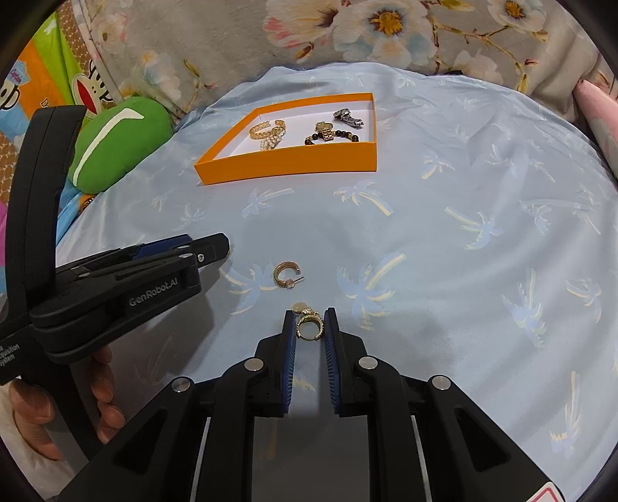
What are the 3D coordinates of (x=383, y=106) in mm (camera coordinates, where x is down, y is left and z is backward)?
(-247, -118, -315)

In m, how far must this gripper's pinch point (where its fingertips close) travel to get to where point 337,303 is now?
0.019

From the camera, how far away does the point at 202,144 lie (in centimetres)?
37.7

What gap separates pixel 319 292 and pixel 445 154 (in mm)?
209

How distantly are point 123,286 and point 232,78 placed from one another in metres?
0.611

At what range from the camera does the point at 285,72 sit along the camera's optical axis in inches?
15.44

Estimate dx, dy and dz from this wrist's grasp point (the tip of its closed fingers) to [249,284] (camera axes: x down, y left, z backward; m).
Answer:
(-0.020, 0.042, -0.027)

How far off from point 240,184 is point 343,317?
189 mm

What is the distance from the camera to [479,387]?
84mm

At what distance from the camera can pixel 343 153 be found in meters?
0.203

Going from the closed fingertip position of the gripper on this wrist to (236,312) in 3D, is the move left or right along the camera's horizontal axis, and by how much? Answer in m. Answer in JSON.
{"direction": "left", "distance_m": 0.048}

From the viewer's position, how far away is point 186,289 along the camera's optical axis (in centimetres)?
9.5

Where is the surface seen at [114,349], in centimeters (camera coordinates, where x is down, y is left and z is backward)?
(7.6, 16.5, -13.9)

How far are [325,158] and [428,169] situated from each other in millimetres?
102

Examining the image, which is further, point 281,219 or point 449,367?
point 281,219

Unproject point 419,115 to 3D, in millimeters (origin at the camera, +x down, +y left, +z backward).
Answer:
(-209, -158, -274)

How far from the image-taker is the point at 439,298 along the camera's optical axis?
121mm

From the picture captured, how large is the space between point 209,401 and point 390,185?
0.658ft

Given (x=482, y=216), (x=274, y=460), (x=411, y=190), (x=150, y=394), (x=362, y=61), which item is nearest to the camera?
(x=274, y=460)

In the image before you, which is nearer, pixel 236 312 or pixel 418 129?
pixel 236 312

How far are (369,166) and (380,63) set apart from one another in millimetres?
343

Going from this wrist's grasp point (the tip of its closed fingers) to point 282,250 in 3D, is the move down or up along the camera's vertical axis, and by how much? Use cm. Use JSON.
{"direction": "up", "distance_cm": 4.3}

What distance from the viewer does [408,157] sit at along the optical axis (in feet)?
0.720

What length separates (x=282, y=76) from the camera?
0.380m

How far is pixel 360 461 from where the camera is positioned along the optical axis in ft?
0.256

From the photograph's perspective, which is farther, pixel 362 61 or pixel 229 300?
pixel 362 61

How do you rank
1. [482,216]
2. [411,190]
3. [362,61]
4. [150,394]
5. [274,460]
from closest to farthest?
[274,460]
[150,394]
[482,216]
[411,190]
[362,61]
